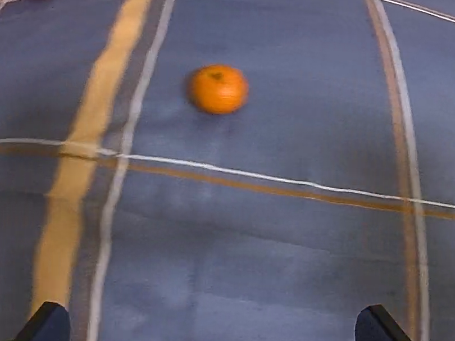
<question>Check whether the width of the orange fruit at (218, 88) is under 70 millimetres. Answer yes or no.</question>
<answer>Yes</answer>
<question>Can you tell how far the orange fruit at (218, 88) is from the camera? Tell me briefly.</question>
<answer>214 millimetres from the camera.</answer>
